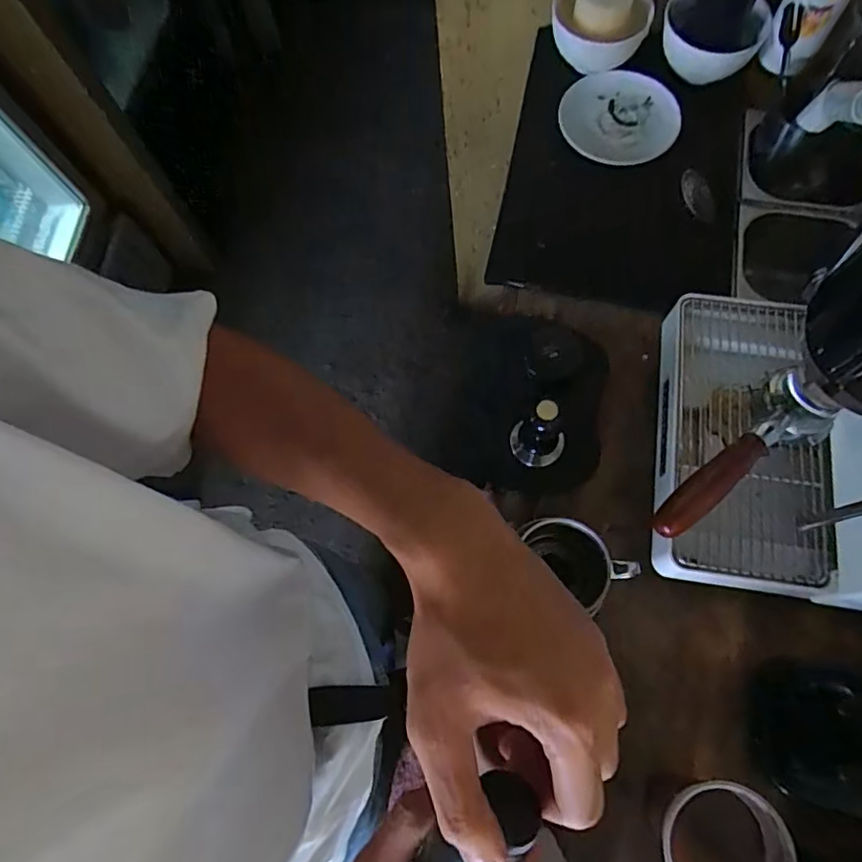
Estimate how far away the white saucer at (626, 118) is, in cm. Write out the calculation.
Edges: (557, 118), (681, 118)
Physical size ~ 16.7 cm
Apparent size = 681 - 557 = 124 px
Focal length ~ 560 px
Distance from the camera = focal length * physical size / apparent size = 560 * 16.7 / 124 = 75.4 cm
